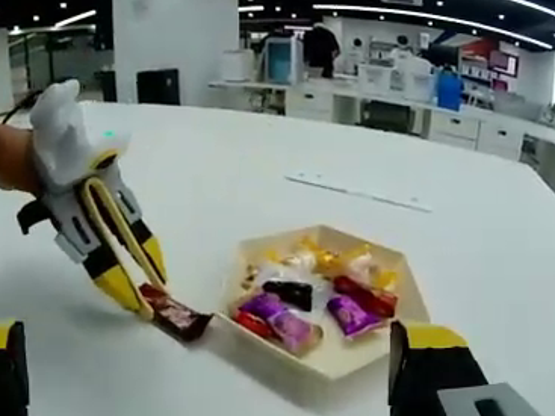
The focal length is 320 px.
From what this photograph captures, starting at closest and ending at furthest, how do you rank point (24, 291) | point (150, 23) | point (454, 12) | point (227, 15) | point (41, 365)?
point (41, 365)
point (24, 291)
point (150, 23)
point (227, 15)
point (454, 12)

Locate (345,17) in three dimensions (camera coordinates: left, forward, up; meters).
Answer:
(-1.539, 5.488, 3.709)

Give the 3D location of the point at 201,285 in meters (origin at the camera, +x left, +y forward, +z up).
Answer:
(0.080, 0.337, -0.086)

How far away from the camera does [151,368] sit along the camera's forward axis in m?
0.229

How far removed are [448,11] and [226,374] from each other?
7.121 meters

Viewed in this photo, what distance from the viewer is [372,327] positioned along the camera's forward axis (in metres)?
0.278

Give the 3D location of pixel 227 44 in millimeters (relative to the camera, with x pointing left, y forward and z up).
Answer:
(480, 3098, 1758)

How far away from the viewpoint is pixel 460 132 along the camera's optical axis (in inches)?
80.27

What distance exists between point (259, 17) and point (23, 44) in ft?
15.417

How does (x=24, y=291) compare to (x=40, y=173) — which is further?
(x=24, y=291)

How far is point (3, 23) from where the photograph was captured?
3.559m

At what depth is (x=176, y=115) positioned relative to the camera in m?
1.222

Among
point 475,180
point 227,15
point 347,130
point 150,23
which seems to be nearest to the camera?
point 475,180

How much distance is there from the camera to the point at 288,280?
32.0 centimetres

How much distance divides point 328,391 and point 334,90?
8.106 feet

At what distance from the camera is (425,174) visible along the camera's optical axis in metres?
0.717

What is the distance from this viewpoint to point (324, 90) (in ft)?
7.814

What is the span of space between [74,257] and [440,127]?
7.924 feet

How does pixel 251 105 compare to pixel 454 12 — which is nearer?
pixel 251 105

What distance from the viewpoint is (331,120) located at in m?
2.458

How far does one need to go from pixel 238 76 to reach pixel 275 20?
3.756m

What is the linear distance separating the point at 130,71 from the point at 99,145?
3.199m

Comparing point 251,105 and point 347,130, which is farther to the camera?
point 251,105
